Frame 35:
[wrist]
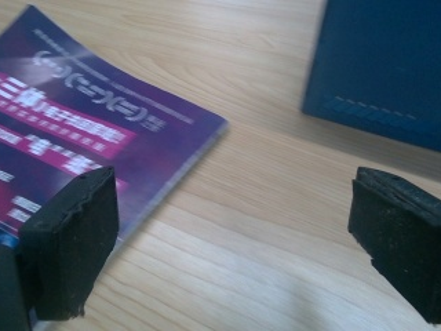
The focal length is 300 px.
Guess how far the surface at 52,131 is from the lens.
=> 7.3 inches
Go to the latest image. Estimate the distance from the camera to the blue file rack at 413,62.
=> 5.9 inches
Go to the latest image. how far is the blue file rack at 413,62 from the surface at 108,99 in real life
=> 7.0 inches
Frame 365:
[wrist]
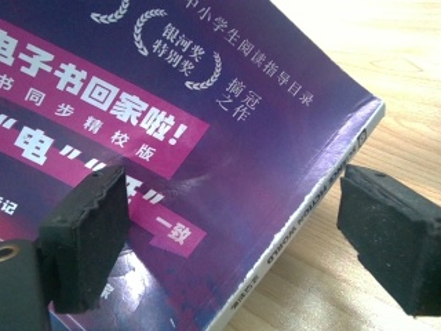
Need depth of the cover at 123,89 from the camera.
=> 3.7 inches
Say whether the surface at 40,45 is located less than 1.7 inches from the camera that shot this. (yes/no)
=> no
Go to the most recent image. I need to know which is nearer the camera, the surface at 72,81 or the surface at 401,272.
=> the surface at 401,272
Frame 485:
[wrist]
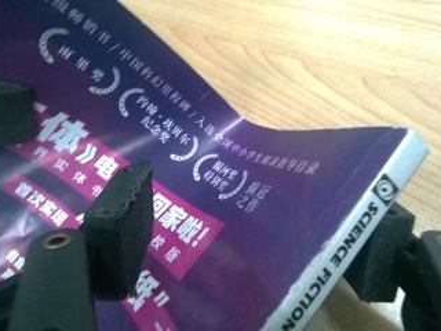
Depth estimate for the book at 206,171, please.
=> 4.8 inches
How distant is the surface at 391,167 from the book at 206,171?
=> 2.7 inches
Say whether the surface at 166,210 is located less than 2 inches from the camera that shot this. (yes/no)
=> no
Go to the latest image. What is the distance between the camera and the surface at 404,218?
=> 2.6 inches
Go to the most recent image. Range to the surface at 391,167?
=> 2.7 inches
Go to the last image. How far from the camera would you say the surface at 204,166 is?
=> 4.9 inches
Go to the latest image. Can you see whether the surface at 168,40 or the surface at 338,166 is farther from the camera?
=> the surface at 168,40
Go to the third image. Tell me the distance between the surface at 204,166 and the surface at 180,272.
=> 1.7 inches
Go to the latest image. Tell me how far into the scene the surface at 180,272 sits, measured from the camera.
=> 4.0 inches
